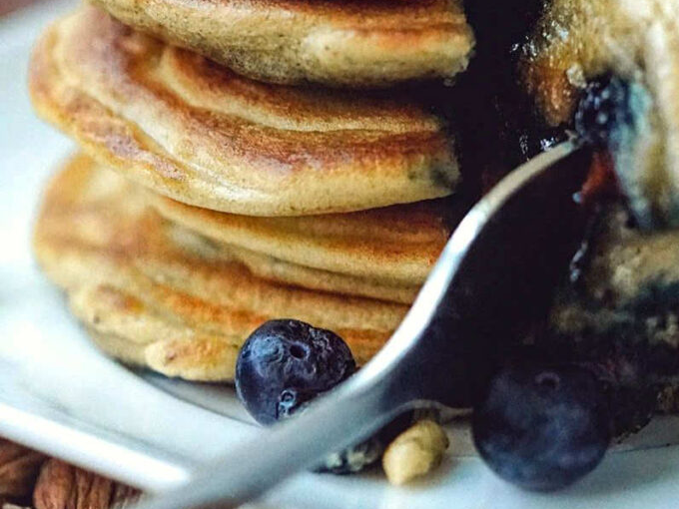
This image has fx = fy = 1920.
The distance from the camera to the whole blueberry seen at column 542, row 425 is 21.6cm.
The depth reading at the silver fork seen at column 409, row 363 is 21.6cm.
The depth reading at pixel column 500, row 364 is 22.4cm.
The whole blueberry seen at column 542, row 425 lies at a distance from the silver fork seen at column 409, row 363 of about 1.7cm.
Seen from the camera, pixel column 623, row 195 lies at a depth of 21.4cm.
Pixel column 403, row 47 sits 22.8cm from the camera.
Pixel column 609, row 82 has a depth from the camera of 21.9cm.
